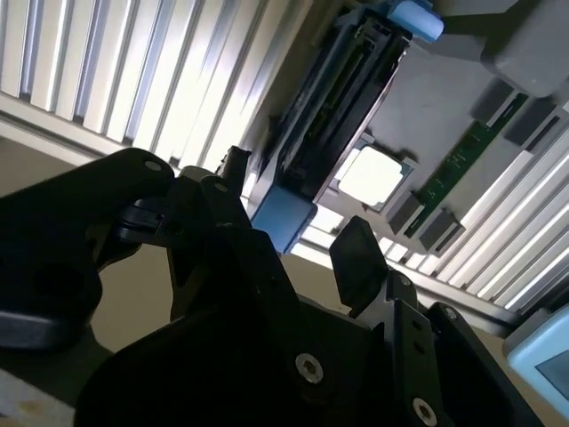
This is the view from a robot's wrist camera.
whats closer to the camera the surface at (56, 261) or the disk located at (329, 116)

The surface at (56, 261)

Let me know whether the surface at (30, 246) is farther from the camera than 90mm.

No

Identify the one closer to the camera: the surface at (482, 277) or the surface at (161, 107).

The surface at (161, 107)

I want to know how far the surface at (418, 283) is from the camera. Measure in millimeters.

About 363mm

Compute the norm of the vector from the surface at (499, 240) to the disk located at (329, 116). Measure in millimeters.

About 294mm

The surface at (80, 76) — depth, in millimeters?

About 263mm

